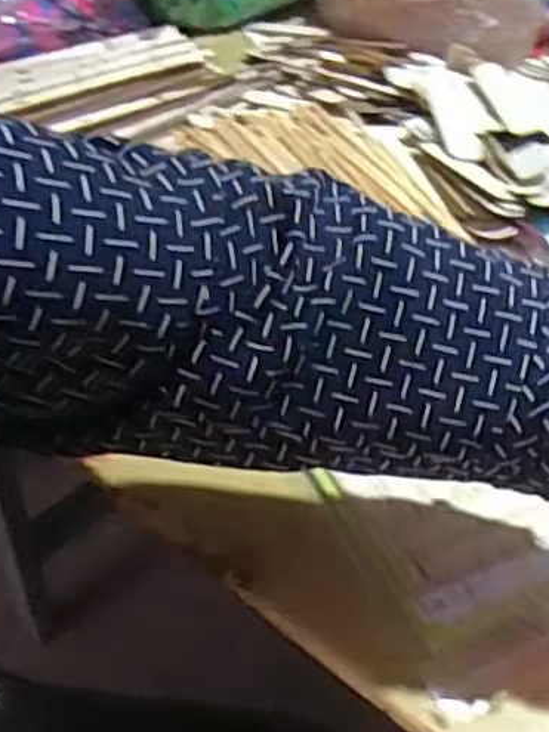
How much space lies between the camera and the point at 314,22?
0.954 m

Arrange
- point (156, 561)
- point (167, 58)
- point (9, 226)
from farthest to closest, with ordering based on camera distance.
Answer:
point (156, 561)
point (167, 58)
point (9, 226)

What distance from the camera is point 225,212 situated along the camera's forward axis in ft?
0.981

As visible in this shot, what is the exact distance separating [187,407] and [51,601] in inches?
37.69

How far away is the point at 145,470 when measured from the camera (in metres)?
0.472

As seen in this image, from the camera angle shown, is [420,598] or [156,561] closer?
[420,598]

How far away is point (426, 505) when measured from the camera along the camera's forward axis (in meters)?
0.446

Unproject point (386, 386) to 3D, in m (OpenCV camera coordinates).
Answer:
(0.042, 0.008, 0.313)

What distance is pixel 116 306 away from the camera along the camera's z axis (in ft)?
0.909

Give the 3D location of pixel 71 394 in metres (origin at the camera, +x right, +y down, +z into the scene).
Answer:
(-0.069, 0.009, 0.299)

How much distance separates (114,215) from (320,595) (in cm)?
21.9

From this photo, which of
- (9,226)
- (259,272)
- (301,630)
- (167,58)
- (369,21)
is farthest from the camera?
(369,21)

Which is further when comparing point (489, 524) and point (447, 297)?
point (489, 524)

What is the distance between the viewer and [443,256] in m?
0.321

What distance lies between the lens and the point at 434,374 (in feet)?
1.028

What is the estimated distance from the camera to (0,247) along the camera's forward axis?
25.5cm

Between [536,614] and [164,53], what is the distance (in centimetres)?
62.6

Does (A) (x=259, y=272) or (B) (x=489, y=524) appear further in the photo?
(B) (x=489, y=524)

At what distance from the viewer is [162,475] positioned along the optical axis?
468 millimetres

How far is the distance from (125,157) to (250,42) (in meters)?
0.693

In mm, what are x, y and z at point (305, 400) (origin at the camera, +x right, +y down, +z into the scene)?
(12, 12, 316)

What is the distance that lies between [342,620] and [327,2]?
2.493 ft

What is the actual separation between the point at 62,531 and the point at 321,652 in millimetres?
738
